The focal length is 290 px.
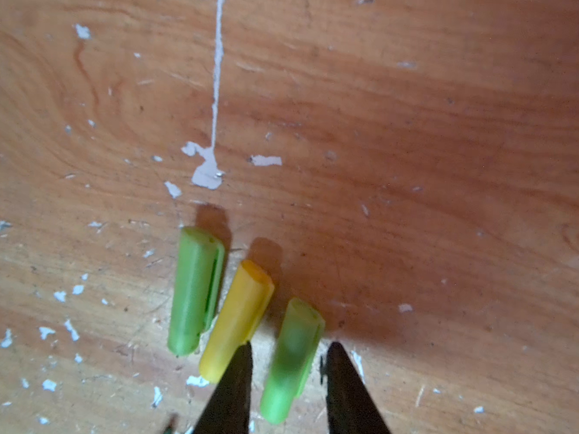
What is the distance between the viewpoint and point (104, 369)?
0.122 m

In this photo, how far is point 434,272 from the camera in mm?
102

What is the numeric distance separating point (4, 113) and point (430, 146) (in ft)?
0.480

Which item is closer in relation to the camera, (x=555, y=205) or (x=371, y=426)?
(x=371, y=426)

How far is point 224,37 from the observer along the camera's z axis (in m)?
0.088

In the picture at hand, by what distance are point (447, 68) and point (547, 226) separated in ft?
0.193

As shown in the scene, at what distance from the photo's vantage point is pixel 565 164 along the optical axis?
9.1cm

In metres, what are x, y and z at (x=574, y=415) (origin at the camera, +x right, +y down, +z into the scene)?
(0.103, 0.067, 0.111)

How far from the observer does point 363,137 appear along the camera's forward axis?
0.093m

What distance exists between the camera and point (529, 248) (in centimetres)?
9.8

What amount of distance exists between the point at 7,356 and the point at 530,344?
20.2 centimetres

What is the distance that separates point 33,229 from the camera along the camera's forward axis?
0.109 meters

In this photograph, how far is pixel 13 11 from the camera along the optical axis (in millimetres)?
91

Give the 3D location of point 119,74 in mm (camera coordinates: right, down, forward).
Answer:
(-57, -45, 93)

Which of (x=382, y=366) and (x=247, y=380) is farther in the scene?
(x=382, y=366)

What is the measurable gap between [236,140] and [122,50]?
4.6 cm

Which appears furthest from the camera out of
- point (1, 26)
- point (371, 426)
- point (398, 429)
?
point (398, 429)

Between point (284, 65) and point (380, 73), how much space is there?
3.0 cm

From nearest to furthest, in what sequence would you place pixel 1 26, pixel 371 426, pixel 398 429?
1. pixel 371 426
2. pixel 1 26
3. pixel 398 429

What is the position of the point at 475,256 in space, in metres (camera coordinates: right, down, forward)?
(0.063, 0.012, 0.100)

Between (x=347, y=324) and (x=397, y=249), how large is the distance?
3.2cm

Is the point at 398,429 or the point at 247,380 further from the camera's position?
the point at 398,429

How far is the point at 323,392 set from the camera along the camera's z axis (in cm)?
11.7
